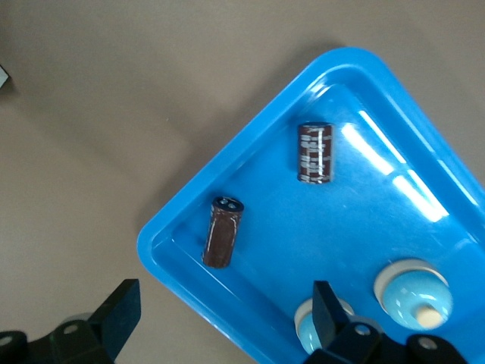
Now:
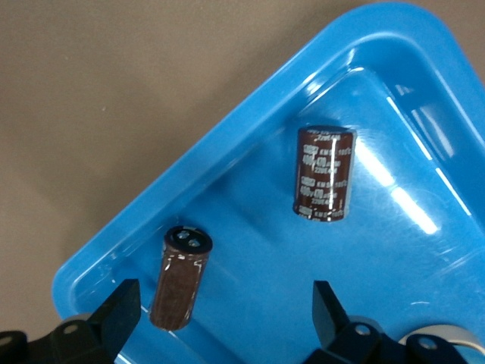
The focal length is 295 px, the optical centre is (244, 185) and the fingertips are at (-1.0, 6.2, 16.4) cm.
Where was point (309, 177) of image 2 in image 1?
[306, 155]
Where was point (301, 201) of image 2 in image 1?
[301, 171]
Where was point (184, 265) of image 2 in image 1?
[226, 220]
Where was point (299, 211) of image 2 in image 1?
[301, 178]
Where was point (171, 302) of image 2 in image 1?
[218, 248]
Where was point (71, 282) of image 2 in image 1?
[149, 239]
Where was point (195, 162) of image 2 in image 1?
[231, 152]
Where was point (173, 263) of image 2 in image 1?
[219, 219]
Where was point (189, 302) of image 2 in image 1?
[229, 247]
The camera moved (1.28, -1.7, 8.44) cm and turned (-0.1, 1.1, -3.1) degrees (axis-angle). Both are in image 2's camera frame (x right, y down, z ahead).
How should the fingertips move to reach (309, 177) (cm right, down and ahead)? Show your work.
In image 1: (306, 155)
Lens distortion: small
Without the rotation = (306, 155) rotated by (0.1, -1.1, 3.1) degrees = (302, 158)
Disparity in y = 158 - 177 = -19 px
Pixels from centre = 158 - 185 = -27 px
Depth = (focal length · move down - pixels from centre · move ahead) / disparity = (295 · (-1.7) - (-27) · 8.44) / (-19) = (-501.5 - (-227.88)) / (-19) = -273.62 / (-19) = 14.4 cm
Right of the camera = (x - centre x) · depth / focal length = (309 - 244) · 14.4 / 295 = 3.2 cm
Down from the camera = (y - centre y) · depth / focal length = (177 - 185) · 14.4 / 295 = -0.4 cm
Offset = (right, down, depth) - fingertips = (3.2, -0.4, 14.4) - (-1.0, 6.2, 16.4) = (4.2, -6.6, -2.0) cm
Between the fingers? no
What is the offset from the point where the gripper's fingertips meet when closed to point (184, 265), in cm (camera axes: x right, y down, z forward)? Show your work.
In image 1: (226, 220)
Lens distortion: small
Without the rotation = (226, 220) rotated by (0.1, -1.1, 3.1) degrees = (218, 218)
Disparity in y = 218 - 265 = -47 px
Pixels from centre = 218 - 185 = 33 px
Depth = (focal length · move down - pixels from centre · move ahead) / disparity = (295 · (-1.7) - 33 · 8.44) / (-47) = (-501.5 - 278.52) / (-47) = -780.02 / (-47) = 16.6 cm
Right of the camera = (x - centre x) · depth / focal length = (184 - 244) · 16.6 / 295 = -3.4 cm
Down from the camera = (y - centre y) · depth / focal length = (265 - 185) · 16.6 / 295 = 4.5 cm
Offset = (right, down, depth) - fingertips = (-3.4, 4.5, 16.6) - (-1.0, 6.2, 16.4) = (-2.4, -1.7, 0.2) cm
Between the fingers? maybe
